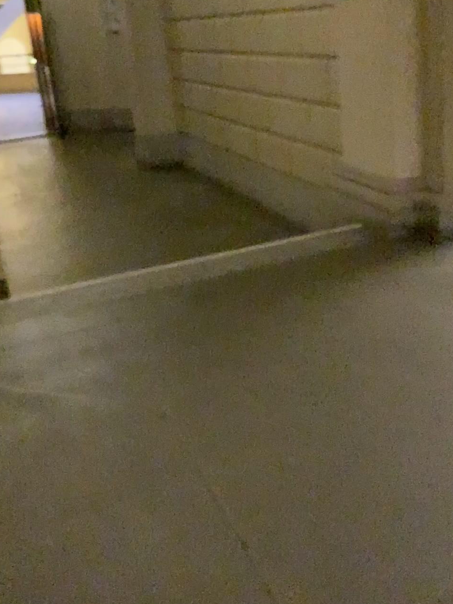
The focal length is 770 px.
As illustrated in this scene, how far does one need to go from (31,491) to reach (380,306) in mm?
1490

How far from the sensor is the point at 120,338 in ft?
9.55

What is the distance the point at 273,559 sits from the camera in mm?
1709

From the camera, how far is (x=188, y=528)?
1.84 m

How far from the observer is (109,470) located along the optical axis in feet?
6.88

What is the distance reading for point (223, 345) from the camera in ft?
9.07

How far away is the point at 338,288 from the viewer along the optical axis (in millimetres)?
3151

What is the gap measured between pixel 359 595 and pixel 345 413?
27.9 inches

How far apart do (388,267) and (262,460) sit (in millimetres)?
1510

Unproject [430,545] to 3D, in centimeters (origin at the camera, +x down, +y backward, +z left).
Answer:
(52, -170, -44)

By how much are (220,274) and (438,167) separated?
1.18m

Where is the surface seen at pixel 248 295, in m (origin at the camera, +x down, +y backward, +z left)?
(-0.03, -3.18, -0.09)

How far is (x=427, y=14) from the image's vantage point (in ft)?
11.3

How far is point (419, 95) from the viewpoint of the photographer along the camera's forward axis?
359cm

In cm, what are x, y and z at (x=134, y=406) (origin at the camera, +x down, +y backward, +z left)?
(32, -242, 29)

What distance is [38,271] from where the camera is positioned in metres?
4.21
